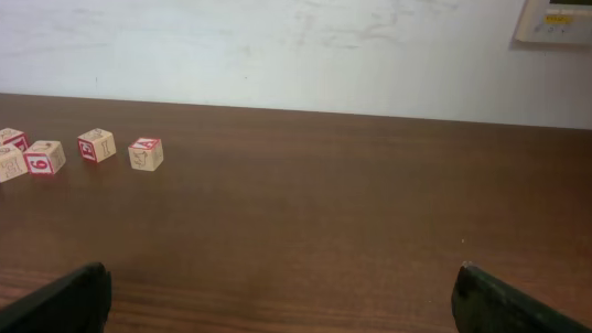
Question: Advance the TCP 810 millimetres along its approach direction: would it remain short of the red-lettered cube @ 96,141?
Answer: nope

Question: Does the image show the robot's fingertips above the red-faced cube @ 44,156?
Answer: Nope.

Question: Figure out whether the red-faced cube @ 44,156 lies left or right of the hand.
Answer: Going by the photo, left.

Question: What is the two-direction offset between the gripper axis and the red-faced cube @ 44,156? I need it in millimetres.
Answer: Aligning the claw with the red-faced cube @ 44,156 in the gripper frame takes 278 millimetres to the left and 107 millimetres down.

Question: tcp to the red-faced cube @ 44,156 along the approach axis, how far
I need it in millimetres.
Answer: 302 millimetres more.

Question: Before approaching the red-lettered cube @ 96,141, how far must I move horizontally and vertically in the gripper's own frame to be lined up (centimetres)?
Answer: It's 23.2 centimetres to the left and 10.3 centimetres down.

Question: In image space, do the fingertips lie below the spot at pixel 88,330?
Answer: Nope.

